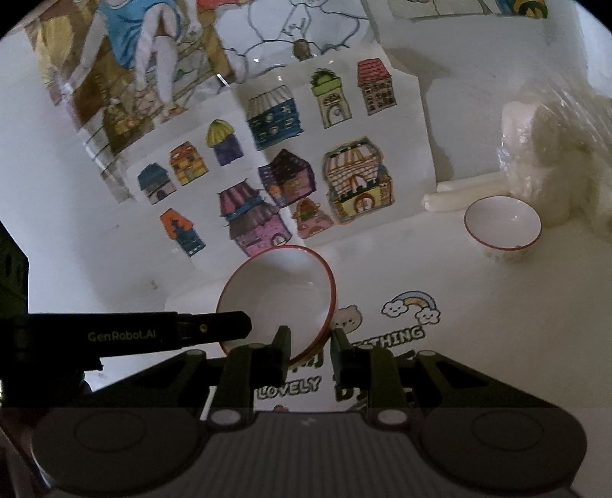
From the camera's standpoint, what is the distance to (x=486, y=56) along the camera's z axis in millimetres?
214

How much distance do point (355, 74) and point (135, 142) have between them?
26.3 cm

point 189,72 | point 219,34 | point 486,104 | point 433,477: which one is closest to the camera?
point 433,477

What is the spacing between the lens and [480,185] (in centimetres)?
30.7

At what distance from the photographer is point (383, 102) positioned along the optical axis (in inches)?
10.46

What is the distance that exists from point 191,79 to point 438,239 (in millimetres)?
328

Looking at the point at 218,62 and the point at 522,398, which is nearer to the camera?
the point at 522,398

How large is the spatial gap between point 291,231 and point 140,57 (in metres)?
0.294

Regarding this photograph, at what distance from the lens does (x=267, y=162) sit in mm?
304

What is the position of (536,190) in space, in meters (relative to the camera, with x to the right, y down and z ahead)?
(0.244, -0.081, 0.225)

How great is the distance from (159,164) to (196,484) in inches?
13.58

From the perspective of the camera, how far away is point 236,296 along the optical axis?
0.605 ft

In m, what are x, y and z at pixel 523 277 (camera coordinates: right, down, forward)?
(0.212, 0.012, 0.224)

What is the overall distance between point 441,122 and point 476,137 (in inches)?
2.20

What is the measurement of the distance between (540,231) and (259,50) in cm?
33.1

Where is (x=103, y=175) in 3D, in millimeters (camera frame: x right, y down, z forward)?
(-273, -119, 289)

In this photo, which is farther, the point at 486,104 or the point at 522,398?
the point at 486,104

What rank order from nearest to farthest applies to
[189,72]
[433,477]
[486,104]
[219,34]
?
1. [433,477]
2. [219,34]
3. [189,72]
4. [486,104]

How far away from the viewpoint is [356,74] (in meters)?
0.243

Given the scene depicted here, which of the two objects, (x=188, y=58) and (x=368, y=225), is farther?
(x=368, y=225)

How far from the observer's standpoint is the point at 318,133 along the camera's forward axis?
0.949 ft

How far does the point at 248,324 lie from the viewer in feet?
0.515

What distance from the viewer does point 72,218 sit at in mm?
323
